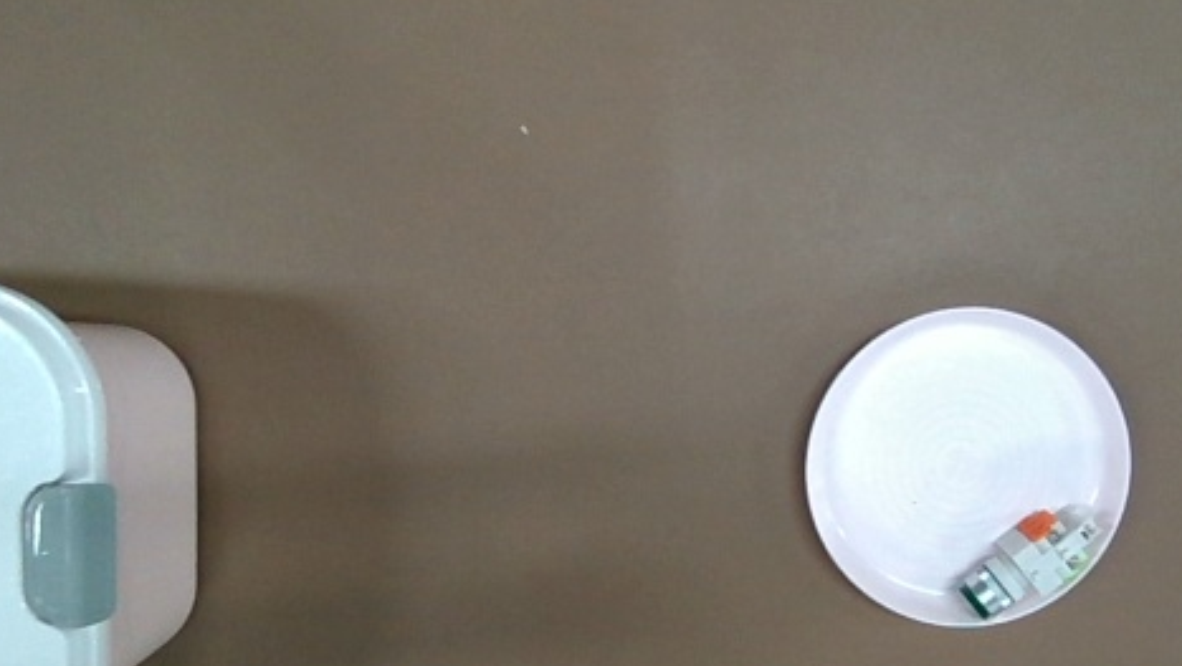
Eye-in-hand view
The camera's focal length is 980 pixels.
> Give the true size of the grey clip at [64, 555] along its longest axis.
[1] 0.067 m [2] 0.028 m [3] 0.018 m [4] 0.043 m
1
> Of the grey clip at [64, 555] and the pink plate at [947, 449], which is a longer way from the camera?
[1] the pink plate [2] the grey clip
1
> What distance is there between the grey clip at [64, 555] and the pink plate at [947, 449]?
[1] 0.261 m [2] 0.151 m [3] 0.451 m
3
